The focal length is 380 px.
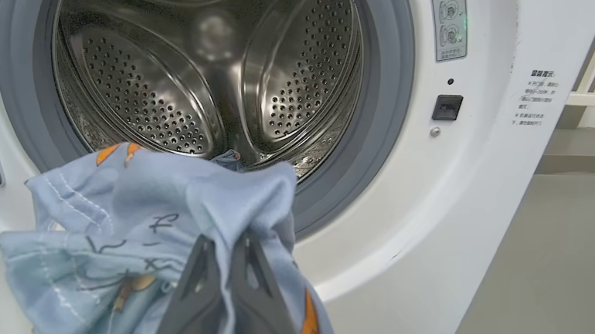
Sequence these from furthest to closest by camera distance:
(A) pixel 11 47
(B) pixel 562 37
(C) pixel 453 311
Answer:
(C) pixel 453 311
(B) pixel 562 37
(A) pixel 11 47

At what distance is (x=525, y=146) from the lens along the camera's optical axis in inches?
13.48

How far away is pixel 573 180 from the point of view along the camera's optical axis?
4.025 feet

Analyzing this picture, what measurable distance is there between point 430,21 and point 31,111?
300 mm

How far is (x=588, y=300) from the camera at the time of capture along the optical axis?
0.789m

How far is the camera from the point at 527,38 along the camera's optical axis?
11.50 inches

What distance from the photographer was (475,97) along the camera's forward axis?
1.065ft

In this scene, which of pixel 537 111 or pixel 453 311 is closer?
pixel 537 111

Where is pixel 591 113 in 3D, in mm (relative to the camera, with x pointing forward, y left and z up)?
(1366, -953, 176)

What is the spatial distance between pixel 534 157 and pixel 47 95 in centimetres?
40.6

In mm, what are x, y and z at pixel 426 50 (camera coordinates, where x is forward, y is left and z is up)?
(299, -94, 87)

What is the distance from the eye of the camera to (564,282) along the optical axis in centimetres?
82.7

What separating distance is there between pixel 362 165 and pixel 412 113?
2.28 inches

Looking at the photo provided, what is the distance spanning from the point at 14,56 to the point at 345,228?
31.2 cm

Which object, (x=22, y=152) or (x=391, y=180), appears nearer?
(x=22, y=152)

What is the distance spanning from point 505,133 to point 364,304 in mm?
216

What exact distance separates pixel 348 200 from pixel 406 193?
0.053 metres

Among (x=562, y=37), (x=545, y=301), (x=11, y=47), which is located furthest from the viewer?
(x=545, y=301)

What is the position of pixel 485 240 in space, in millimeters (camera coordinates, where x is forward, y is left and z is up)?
(393, -179, -71)

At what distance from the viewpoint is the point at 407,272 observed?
0.400 metres

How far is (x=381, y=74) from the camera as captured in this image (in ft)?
0.990

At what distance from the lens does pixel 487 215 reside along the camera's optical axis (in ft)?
1.233

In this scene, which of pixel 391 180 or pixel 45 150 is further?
pixel 391 180
